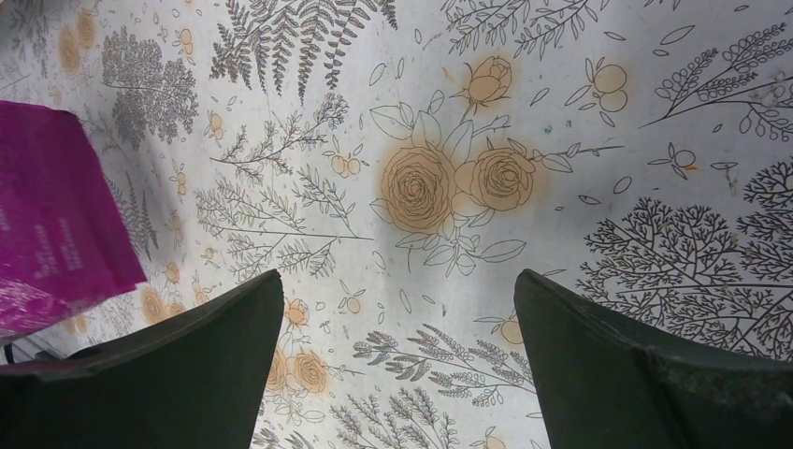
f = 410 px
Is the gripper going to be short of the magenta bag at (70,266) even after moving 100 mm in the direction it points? No
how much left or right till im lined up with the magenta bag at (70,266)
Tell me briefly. 199 mm to the left, approximately.
